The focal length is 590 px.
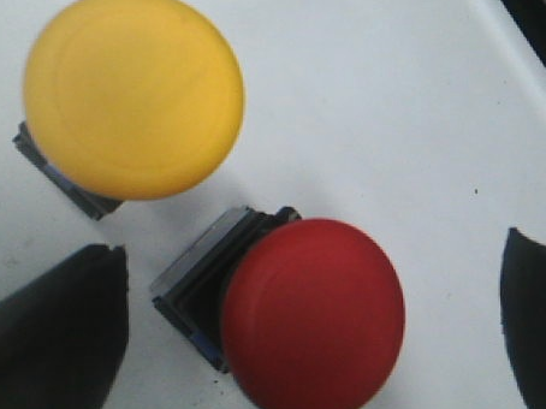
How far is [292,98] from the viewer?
0.197 meters

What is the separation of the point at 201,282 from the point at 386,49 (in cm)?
11.4

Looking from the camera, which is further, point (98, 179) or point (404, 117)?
point (404, 117)

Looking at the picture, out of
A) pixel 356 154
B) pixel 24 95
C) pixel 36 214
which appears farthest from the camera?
pixel 356 154

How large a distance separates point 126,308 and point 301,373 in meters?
0.036

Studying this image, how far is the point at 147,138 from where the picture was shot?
106mm

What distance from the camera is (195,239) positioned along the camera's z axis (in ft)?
0.608

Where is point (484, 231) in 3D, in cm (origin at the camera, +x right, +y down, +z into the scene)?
(8.0, 1.0, 22.3)

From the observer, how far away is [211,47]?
110 mm

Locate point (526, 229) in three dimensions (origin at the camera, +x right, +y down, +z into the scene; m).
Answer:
(0.100, 0.010, 0.231)

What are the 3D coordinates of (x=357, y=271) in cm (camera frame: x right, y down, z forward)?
(1.7, 1.3, 12.0)

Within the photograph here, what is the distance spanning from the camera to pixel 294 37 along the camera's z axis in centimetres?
19.8

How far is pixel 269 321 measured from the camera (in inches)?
4.44

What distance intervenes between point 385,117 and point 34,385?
153 millimetres

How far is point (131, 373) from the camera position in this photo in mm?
178

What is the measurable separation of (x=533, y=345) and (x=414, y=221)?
107 millimetres

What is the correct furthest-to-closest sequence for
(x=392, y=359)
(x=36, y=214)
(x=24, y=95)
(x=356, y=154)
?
(x=356, y=154), (x=36, y=214), (x=392, y=359), (x=24, y=95)

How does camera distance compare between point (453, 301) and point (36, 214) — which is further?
point (453, 301)

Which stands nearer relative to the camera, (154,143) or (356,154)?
(154,143)

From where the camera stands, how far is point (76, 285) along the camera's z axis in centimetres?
9.9

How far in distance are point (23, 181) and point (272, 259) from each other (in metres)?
0.089

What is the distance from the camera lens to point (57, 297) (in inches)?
3.70

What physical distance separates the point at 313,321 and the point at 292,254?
0.53 inches
